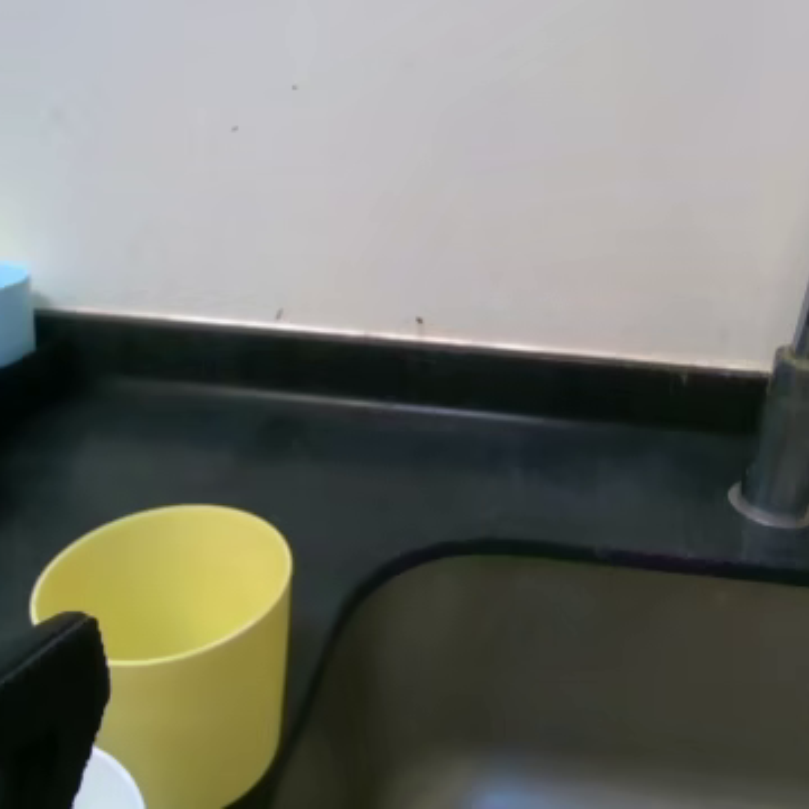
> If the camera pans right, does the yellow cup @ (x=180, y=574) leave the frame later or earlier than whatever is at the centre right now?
earlier
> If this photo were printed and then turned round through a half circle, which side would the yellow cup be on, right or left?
right
